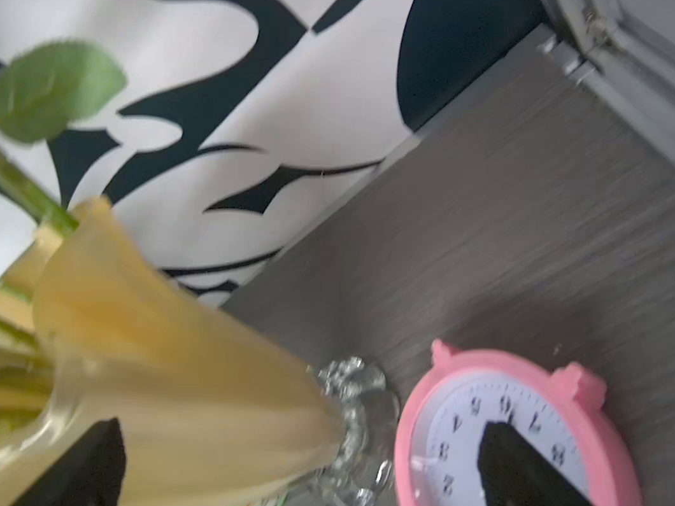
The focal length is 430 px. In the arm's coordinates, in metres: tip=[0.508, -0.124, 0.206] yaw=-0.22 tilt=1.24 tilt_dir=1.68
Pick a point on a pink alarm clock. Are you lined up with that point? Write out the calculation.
Pink alarm clock: pixel (478, 387)
Where the gripper would land if it went straight down: (590, 498)
Offset right in the image: about -0.031 m
Offset up in the image: about 0.045 m
Image right, in the arm's axes = (cos(yaw), sin(yaw)) = (cos(-0.22), sin(-0.22)) = (0.976, -0.218)
Image up, in the arm's axes = (-sin(yaw), cos(yaw)) = (0.218, 0.976)
Move = offset right * image right + offset up * image up = -0.031 * (0.976, -0.218) + 0.045 * (0.218, 0.976) = (-0.020, 0.051) m
New position = tip + move = (0.508, -0.124) + (-0.020, 0.051) = (0.488, -0.073) m
Distance to move = sqrt((-0.020)^2 + 0.051^2) = 0.055 m
Lined up (within 0.02 m)? 0.055 >= 0.02, so no
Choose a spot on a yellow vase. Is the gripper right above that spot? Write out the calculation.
Yellow vase: pixel (220, 405)
Where the gripper would land if it went straight down: (590, 498)
Offset right in the image: about -0.096 m
Offset up in the image: about 0.027 m
Image right, in the arm's axes = (cos(yaw), sin(yaw)) = (cos(-0.22), sin(-0.22)) = (0.976, -0.218)
Image up, in the arm's axes = (-sin(yaw), cos(yaw)) = (0.218, 0.976)
Move = offset right * image right + offset up * image up = -0.096 * (0.976, -0.218) + 0.027 * (0.218, 0.976) = (-0.088, 0.047) m
New position = tip + move = (0.508, -0.124) + (-0.088, 0.047) = (0.420, -0.077) m
Distance to move = sqrt((-0.088)^2 + 0.047^2) = 0.100 m
Lined up (within 0.02 m)? 0.100 >= 0.02, so no
